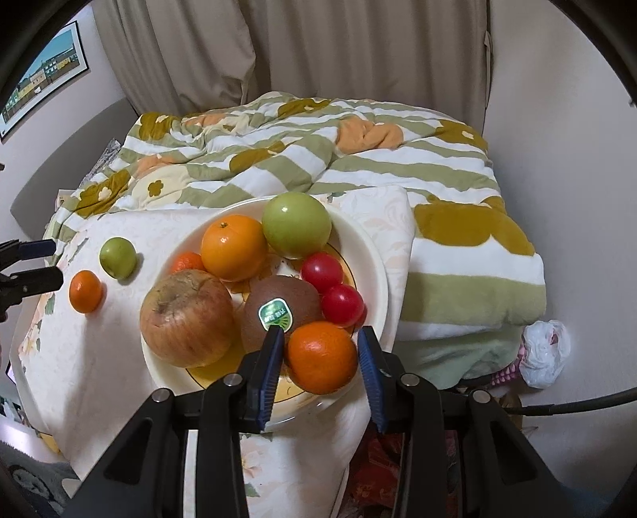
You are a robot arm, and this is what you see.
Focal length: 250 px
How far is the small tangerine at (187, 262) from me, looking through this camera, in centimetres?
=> 18.6 cm
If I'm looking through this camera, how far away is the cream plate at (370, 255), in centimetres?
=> 17.1 cm
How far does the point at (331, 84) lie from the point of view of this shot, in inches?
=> 38.5 in
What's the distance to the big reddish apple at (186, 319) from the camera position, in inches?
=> 4.9 in
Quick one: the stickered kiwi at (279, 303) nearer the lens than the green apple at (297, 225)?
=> yes
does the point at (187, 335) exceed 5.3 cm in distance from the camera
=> yes
